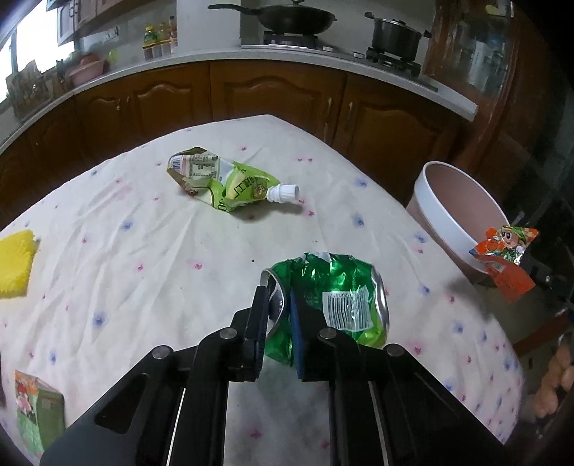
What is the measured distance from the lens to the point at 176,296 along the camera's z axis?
0.15 m

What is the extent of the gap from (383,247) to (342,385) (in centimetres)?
16.5

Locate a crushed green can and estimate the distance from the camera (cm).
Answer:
(344,287), 12.4 cm

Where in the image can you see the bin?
(463, 204)

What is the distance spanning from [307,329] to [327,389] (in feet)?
0.25

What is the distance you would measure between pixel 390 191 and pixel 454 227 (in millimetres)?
683

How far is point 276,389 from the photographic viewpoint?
0.12 meters

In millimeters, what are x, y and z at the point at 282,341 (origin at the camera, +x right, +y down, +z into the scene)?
(3, 56, 108)

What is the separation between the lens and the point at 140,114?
717 millimetres

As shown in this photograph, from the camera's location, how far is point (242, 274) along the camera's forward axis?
16.9 cm

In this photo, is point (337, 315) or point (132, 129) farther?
point (132, 129)

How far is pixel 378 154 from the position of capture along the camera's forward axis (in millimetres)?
698

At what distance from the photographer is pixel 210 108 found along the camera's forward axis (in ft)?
2.25

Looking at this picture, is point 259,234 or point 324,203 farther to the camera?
point 324,203

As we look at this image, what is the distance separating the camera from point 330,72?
20.46 inches

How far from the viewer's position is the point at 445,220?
0.668ft

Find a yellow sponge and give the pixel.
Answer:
[14,265]

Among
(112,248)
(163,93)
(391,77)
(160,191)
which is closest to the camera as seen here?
(112,248)

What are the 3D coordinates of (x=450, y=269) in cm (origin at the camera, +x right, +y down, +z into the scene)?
(18.3, 3.5, 17.9)

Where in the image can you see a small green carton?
(38, 412)

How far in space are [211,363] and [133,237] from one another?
17.2 cm

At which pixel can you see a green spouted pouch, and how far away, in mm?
(230,179), 195 mm
